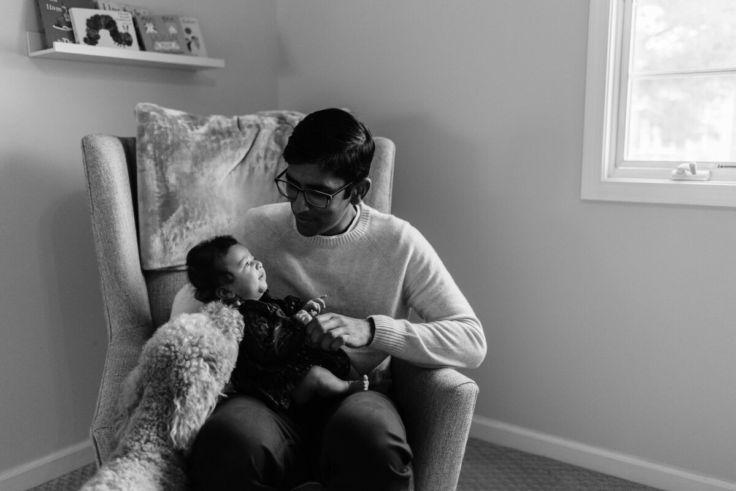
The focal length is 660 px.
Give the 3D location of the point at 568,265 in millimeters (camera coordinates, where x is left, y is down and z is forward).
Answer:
(-625, 63, 2055)

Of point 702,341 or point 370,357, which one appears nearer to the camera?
point 370,357

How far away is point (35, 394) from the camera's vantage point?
1985 mm

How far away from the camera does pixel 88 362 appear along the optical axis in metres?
2.11

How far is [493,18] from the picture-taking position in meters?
2.07

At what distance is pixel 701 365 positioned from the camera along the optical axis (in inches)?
74.0

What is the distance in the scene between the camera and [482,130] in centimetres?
215

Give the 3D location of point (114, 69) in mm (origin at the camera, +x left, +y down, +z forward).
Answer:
(801, -556, 2084)

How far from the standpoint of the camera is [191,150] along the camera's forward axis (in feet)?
5.87

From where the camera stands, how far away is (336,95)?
2477mm

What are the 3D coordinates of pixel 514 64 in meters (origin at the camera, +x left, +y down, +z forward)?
(-0.46, -0.56, 2.05)

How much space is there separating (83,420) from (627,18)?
2077 mm

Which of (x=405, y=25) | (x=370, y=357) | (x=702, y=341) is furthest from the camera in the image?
(x=405, y=25)

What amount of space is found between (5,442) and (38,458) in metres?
0.13

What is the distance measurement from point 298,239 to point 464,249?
0.82m

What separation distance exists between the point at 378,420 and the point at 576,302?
41.0 inches

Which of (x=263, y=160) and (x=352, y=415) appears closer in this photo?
(x=352, y=415)

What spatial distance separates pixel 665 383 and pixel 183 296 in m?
1.40

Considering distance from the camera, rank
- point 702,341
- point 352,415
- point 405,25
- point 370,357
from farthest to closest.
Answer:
1. point 405,25
2. point 702,341
3. point 370,357
4. point 352,415

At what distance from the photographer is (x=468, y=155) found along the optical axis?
2.19 m

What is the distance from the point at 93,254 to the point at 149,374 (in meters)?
0.98

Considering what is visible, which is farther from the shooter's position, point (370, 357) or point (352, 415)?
point (370, 357)

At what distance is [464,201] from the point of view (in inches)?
87.7
